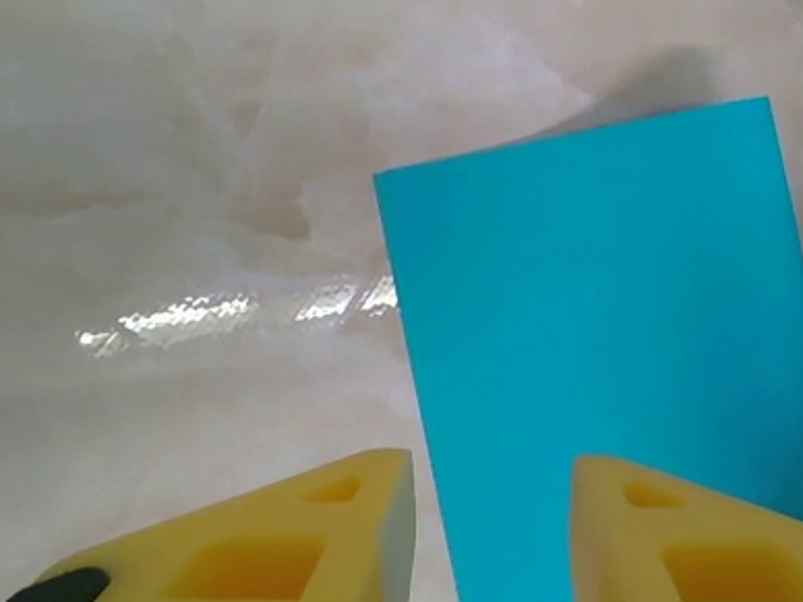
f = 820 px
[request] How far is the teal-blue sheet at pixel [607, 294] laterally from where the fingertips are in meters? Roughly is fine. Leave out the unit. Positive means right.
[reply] 0.02
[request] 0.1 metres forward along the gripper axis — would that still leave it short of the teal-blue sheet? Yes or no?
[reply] no
